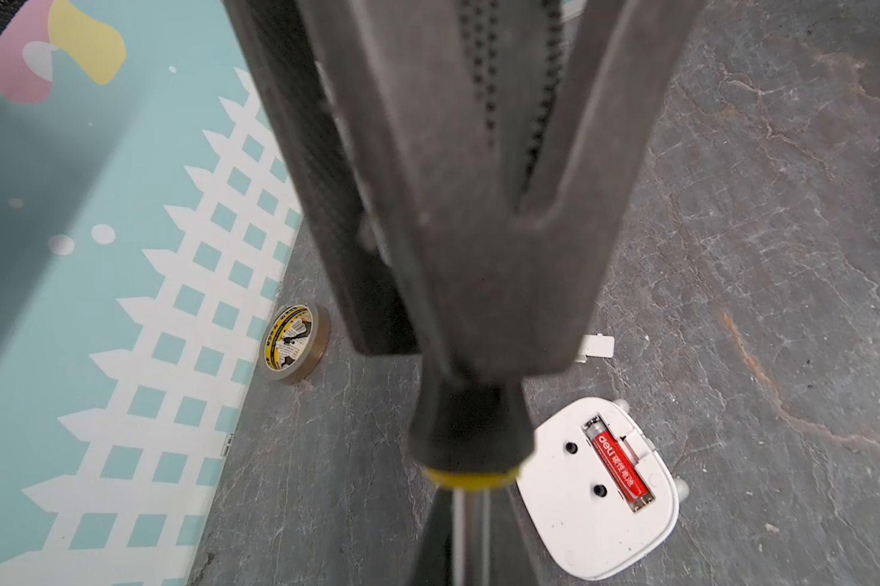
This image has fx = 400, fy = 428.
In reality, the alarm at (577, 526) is 9 centimetres wide.
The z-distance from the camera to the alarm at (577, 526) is 25 centimetres.
